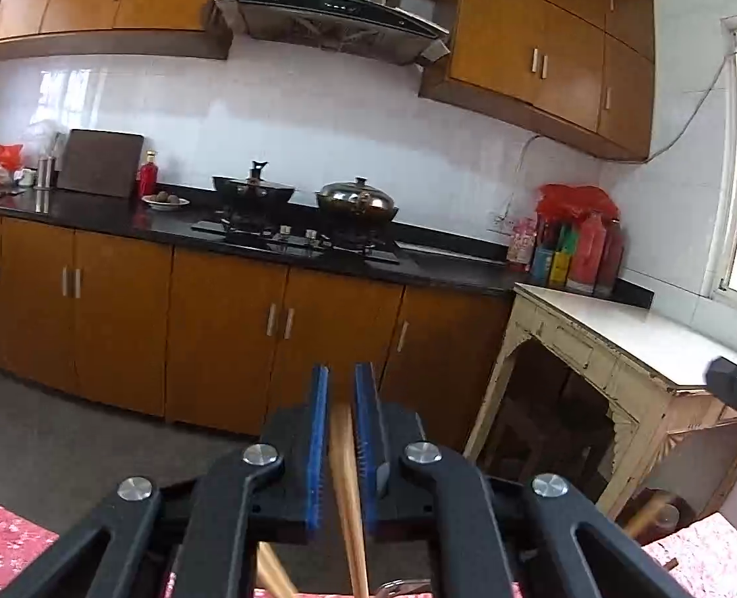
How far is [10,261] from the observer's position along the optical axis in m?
1.036

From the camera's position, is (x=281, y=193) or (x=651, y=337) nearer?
(x=651, y=337)

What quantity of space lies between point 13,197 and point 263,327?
4.008 feet

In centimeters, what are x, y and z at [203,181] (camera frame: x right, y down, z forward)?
(-71.2, -50.5, 160.3)

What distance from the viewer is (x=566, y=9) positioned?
1.262 metres

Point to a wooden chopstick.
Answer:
(348, 504)

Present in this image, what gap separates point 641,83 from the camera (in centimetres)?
141.0

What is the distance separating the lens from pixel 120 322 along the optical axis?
46.31 inches

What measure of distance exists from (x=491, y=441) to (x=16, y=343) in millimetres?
1820

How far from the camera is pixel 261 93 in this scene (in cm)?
153.6

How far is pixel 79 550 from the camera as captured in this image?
0.046 m

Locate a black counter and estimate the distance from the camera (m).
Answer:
[159, 224], 1.216 m

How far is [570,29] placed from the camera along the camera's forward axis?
1.293m

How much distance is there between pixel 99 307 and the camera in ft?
3.766

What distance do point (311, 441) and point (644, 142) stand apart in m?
2.087

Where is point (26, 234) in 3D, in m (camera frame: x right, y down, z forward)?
(-1.176, -0.203, 1.023)

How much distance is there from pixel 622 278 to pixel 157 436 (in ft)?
6.955

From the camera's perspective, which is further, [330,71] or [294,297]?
[330,71]

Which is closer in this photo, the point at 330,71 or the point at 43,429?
the point at 43,429
